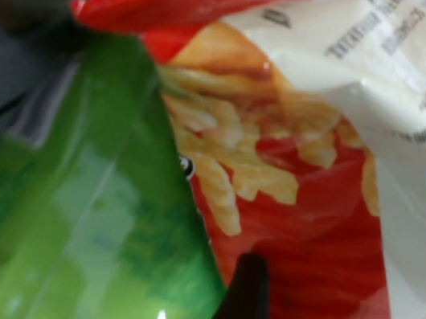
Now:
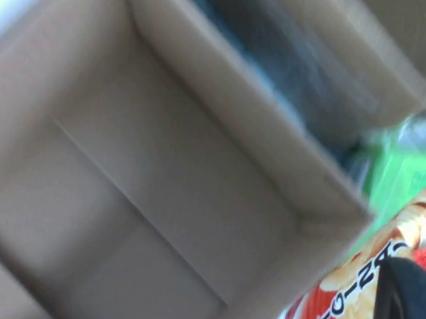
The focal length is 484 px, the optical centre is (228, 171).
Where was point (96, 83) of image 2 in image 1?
out of view
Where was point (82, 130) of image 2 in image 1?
out of view
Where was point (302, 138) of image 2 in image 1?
out of view
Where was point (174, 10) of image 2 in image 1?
out of view
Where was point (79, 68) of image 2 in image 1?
out of view
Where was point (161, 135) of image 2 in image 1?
out of view
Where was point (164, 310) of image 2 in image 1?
out of view
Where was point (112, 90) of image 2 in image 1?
out of view
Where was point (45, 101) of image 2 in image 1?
out of view
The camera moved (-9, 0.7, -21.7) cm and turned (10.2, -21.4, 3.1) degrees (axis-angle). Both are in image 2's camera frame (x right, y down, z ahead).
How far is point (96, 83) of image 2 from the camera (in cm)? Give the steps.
Same point in image 1: out of view, so can't triangulate
Estimated depth ≈ 39.4 cm
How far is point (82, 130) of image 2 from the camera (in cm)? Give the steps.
Same point in image 1: out of view, so can't triangulate
Estimated depth ≈ 39.4 cm
